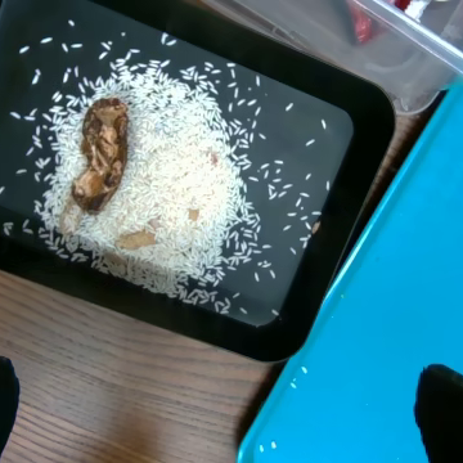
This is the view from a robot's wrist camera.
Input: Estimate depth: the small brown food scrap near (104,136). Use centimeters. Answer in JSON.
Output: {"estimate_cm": 25.5}
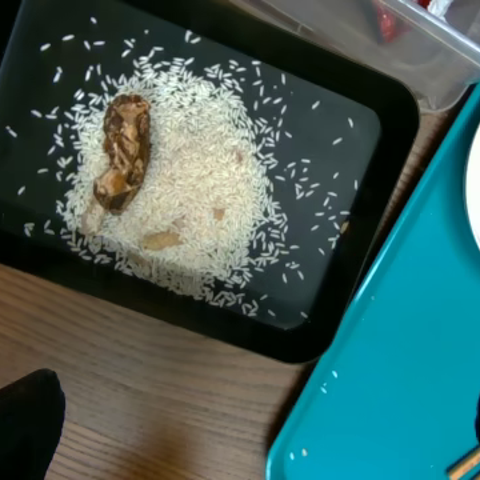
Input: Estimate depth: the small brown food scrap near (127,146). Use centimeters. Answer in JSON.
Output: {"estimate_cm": 26.1}
